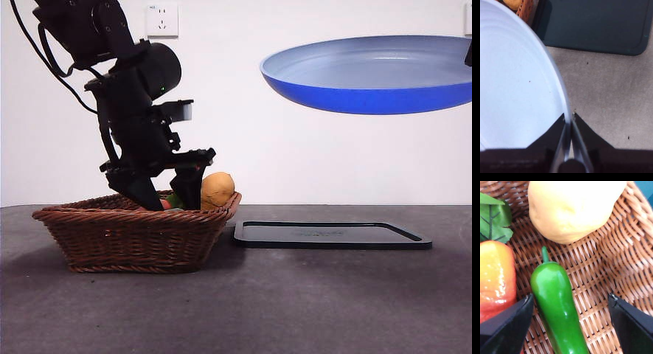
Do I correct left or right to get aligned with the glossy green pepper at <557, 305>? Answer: left
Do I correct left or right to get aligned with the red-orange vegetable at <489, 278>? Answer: left
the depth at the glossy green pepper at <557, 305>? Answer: approx. 129 mm
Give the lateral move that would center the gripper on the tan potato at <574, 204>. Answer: right: 2 mm
